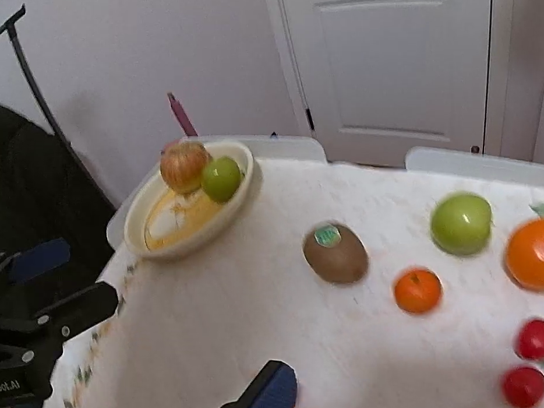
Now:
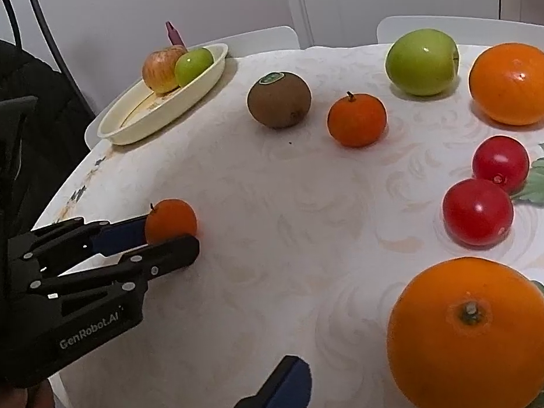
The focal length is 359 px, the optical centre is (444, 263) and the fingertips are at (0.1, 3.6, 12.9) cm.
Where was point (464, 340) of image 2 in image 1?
out of view
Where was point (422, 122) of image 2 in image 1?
[467, 286]
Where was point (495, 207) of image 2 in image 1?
[538, 390]
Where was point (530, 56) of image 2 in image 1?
out of view
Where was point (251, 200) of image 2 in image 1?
[338, 363]
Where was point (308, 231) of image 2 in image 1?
[397, 395]
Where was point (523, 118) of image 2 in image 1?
out of view
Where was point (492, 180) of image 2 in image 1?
[531, 359]
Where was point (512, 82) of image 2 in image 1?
[542, 263]
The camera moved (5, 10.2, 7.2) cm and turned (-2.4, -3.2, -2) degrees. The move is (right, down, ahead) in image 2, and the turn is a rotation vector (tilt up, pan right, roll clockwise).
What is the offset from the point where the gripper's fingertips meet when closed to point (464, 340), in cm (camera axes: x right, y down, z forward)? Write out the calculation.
In image 1: out of view, so can't triangulate
Estimated depth ≈ 9.8 cm
Right of the camera = (x - centre x) * depth / focal length = (464 - 444) * 9.8 / 359 = 0.5 cm
Down from the camera = (y - centre y) * depth / focal length = (340 - 263) * 9.8 / 359 = 2.1 cm
Offset = (right, down, depth) - fingertips = (0.5, 2.1, 9.8) - (0.1, 3.6, 12.9) = (0.4, -1.5, -3.1) cm
If I closed now, would that point be between the fingertips? no
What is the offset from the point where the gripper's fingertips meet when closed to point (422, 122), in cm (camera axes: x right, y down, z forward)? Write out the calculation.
In image 1: (467, 286)
Lens distortion: small
Without the rotation = (467, 286) rotated by (2.4, 3.2, 2) degrees = (487, 272)
Disparity in y = 272 - 122 = 150 px
Pixels from centre = 272 - 263 = 9 px
Depth = (focal length * move down - pixels from centre * move ahead) / disparity = (359 * 10.2 - 9 * 7.2) / 150 = (3661.8 - 64.8) / 150 = 3597 / 150 = 24.0 cm
Right of the camera ≈ -1.6 cm
Down from the camera ≈ -9.9 cm
Offset = (right, down, depth) - fingertips = (-1.6, -9.9, 24.0) - (0.1, 3.6, 12.9) = (-1.7, -13.5, 11.1) cm
If I closed now, would that point be between the fingertips? no
